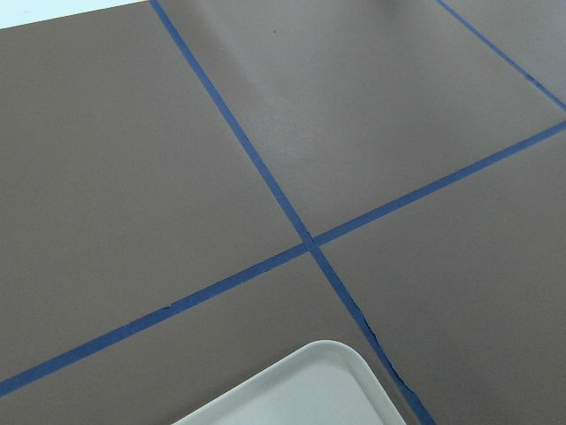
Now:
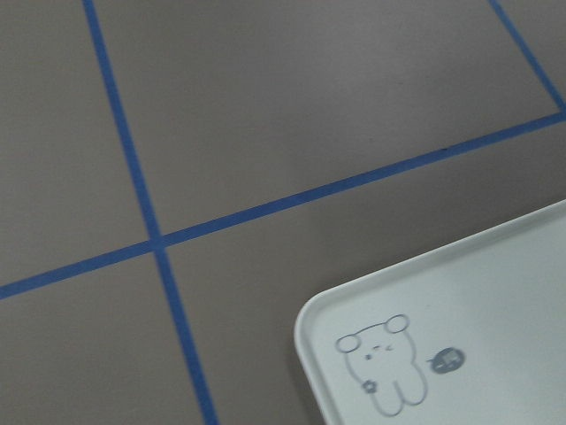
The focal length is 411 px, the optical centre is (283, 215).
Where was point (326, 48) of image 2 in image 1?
[36, 208]
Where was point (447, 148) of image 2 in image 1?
[164, 308]
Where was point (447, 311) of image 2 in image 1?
out of view
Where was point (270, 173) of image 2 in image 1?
out of view
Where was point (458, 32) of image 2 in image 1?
[191, 173]
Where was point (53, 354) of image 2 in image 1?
out of view
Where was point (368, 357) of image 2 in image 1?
out of view
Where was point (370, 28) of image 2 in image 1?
[92, 180]
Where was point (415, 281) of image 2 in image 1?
out of view
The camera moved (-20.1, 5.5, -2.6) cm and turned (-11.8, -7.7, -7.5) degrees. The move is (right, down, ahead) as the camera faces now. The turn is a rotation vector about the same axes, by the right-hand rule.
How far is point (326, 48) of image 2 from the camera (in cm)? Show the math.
Same point in image 1: (36, 208)
Lens distortion: small
With the camera's turn undone = (36, 208) rotated by (11.8, 7.7, 7.5) degrees = (108, 97)
Shift in x = 108 - 326 = -218 px
Pixels from centre = 108 - 283 = -175 px
Depth = (focal length * move right - pixels from centre * move ahead) / shift = (411 * (-20.1) - (-175) * (-2.6)) / (-218) = (-8261.1 - 455) / (-218) = -8716.1 / (-218) = 40.0 cm
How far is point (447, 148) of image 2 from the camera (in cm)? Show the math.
Same point in image 1: (164, 308)
Lens distortion: small
With the camera's turn undone = (164, 308) rotated by (11.8, 7.7, 7.5) degrees = (219, 209)
Shift in x = 219 - 447 = -228 px
Pixels from centre = 219 - 283 = -64 px
Depth = (focal length * move right - pixels from centre * move ahead) / shift = (411 * (-20.1) - (-64) * (-2.6)) / (-228) = (-8261.1 - 166.4) / (-228) = -8427.5 / (-228) = 37.0 cm
